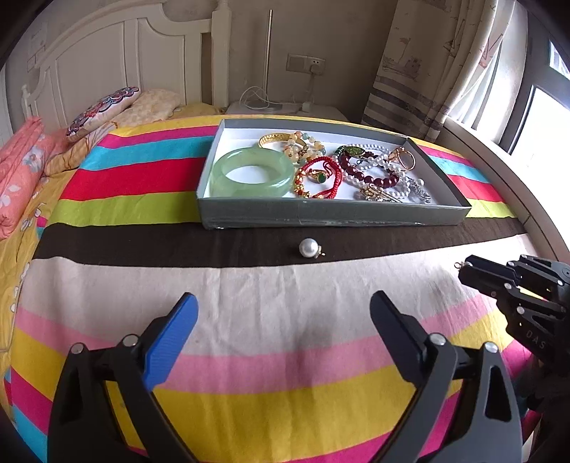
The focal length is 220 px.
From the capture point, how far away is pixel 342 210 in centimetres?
16.5

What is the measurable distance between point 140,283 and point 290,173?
0.155m

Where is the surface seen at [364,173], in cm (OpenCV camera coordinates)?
(9.7, -7.3, 24.4)

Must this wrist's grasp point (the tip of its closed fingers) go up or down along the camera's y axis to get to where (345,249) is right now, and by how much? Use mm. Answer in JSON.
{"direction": "up", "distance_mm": 23}

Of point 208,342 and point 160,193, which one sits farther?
point 160,193

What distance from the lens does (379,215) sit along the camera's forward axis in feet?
0.575

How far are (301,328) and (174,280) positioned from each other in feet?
0.296

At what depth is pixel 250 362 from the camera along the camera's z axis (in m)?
0.108

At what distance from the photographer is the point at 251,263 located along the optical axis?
0.152 metres

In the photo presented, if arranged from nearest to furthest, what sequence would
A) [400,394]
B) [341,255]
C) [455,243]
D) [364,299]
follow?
1. [400,394]
2. [364,299]
3. [341,255]
4. [455,243]

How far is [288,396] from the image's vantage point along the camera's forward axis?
96 millimetres

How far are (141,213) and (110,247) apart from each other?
0.044 metres

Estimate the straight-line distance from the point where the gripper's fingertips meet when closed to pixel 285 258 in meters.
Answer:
0.032

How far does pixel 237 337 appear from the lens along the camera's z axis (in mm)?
117

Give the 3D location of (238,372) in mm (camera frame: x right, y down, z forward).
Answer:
(-25, 77, 103)

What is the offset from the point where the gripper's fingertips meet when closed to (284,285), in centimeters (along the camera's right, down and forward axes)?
(0.1, -0.1, 1.2)

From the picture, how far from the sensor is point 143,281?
131 millimetres

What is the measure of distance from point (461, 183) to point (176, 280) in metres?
0.440

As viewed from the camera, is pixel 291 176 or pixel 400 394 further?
pixel 291 176

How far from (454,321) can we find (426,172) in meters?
0.214

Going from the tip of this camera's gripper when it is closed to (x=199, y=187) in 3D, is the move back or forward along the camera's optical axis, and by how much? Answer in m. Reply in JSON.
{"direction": "forward", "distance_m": 0.022}

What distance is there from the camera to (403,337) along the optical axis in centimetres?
7.0

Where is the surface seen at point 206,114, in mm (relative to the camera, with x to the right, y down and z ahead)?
(-306, -477, 736)

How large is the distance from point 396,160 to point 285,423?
33.1 centimetres

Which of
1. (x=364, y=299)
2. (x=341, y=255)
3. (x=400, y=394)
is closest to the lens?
(x=400, y=394)

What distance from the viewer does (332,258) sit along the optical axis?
16.1 centimetres
